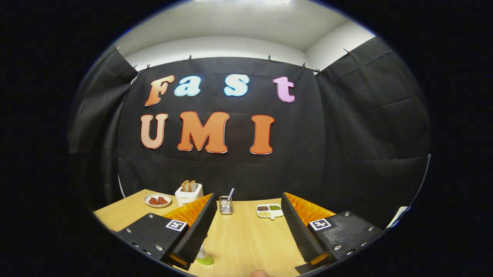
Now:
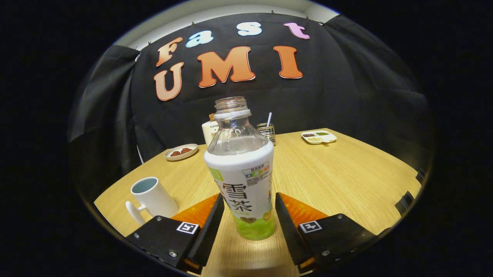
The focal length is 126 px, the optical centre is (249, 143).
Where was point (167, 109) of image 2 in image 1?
[148, 155]
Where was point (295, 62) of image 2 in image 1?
[268, 136]
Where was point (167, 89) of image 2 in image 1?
[150, 137]
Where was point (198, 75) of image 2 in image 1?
[178, 135]
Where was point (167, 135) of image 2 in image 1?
[146, 178]
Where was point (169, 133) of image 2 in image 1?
[148, 177]
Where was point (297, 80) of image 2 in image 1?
[266, 156]
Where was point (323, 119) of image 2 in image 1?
[283, 192]
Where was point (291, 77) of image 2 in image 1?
[260, 153]
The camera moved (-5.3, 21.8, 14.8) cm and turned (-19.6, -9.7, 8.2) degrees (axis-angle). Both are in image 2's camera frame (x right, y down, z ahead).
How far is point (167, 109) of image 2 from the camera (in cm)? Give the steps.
Match in image 1: (148, 155)
Lens distortion: too large to triangulate
Depth by eye ≈ 74.3 cm
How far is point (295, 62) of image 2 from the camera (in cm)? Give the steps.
Match in image 1: (268, 136)
Lens distortion: too large to triangulate
Depth by eye ≈ 57.3 cm
